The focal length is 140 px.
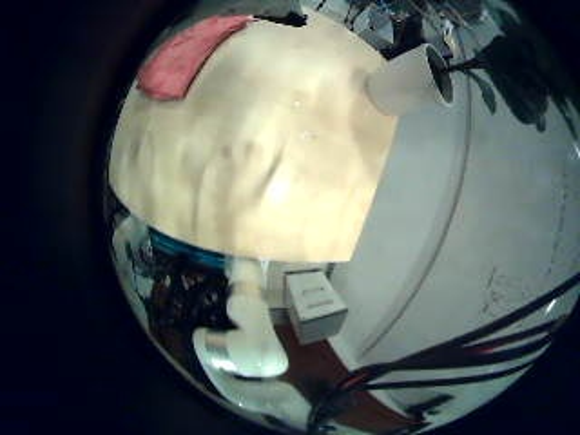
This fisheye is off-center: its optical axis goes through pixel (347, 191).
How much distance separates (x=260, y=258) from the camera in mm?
306

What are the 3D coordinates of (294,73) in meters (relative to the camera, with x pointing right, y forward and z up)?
(-0.131, 0.250, 0.289)

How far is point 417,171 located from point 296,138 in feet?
2.485

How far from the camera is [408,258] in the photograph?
2.382 feet

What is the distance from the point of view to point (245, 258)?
0.942ft

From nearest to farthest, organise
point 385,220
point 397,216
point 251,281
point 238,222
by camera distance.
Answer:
point 251,281
point 238,222
point 397,216
point 385,220

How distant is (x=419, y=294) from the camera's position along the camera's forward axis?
600mm

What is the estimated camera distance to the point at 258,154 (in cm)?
26.2

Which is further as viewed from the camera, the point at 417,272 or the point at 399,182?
the point at 399,182

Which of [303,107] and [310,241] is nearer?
[303,107]

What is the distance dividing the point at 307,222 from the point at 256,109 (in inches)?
12.05

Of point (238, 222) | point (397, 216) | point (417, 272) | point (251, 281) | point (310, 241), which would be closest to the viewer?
point (251, 281)

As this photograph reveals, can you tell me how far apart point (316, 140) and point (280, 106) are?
0.398 feet

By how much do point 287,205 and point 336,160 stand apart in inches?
6.91

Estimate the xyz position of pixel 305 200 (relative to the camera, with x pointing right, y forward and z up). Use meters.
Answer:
(-0.111, 0.345, -0.023)

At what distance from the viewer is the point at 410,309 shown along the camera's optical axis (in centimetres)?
60.4

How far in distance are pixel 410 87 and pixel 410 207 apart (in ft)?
2.240

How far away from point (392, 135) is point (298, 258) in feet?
1.688

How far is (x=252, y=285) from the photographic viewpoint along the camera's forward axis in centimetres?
22.2

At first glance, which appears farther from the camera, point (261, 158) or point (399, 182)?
point (399, 182)

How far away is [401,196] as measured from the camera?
33.81 inches

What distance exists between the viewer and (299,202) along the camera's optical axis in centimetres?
33.7

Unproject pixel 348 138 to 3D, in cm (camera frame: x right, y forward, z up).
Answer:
(0.2, 37.0, 15.0)
